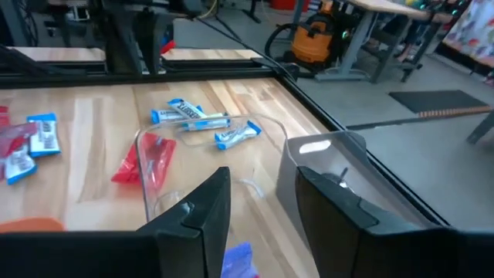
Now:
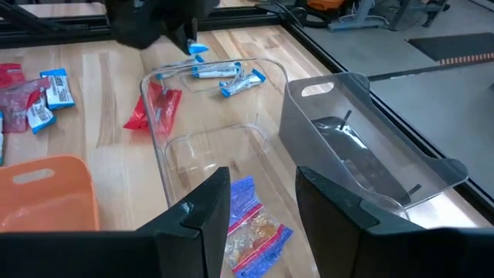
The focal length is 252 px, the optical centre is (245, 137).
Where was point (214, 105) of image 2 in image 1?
[209, 158]
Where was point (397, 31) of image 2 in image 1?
[377, 84]
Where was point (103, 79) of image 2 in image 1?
[94, 125]
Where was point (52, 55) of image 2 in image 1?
[43, 99]
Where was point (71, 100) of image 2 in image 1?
[57, 148]
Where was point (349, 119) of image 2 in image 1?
[345, 176]
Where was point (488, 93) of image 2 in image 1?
[466, 145]
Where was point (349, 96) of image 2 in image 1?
[346, 154]
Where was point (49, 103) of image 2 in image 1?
[32, 150]
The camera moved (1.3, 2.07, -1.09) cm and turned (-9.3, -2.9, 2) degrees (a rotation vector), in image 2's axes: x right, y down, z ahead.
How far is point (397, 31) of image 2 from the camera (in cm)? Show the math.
Same point in image 1: (377, 84)
Lens distortion: small
Without the rotation = (377, 84) rotated by (9.3, 2.9, -2) degrees = (398, 32)
Disparity in x = 398 - 397 = 1 px, too small to triangulate
Depth ≈ 279.5 cm
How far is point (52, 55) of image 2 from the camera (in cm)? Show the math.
Same point in image 1: (43, 99)
Lens distortion: small
Without the rotation = (43, 99) rotated by (9.3, 2.9, -2) degrees = (55, 65)
Disparity in y = 65 - 55 = 10 px
Pixels from centre = 65 - 137 = -72 px
Depth = (focal length × move down - pixels from centre × move ahead) / disparity = (252 × 2.07 - (-72) × (-1.09)) / 10 = (521.64 - 78.48) / 10 = 443.16 / 10 = 44.3 cm
